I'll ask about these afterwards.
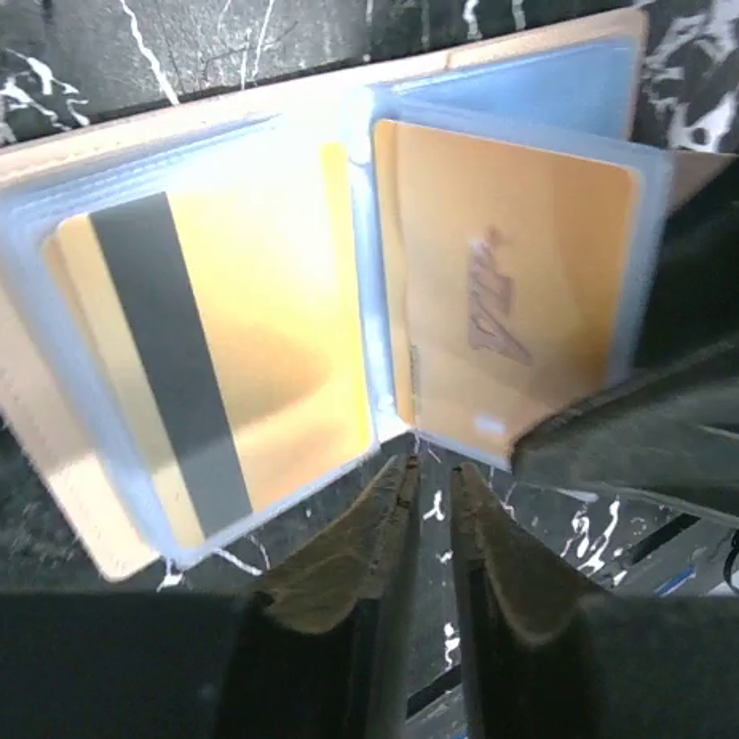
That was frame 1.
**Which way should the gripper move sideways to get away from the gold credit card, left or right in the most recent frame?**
Left.

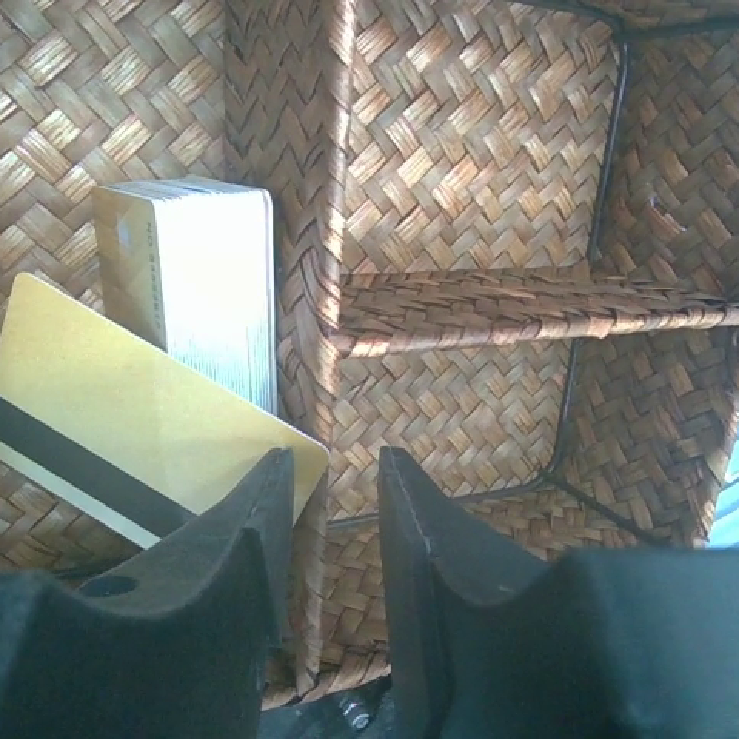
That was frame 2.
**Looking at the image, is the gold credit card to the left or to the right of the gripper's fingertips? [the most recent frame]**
Left.

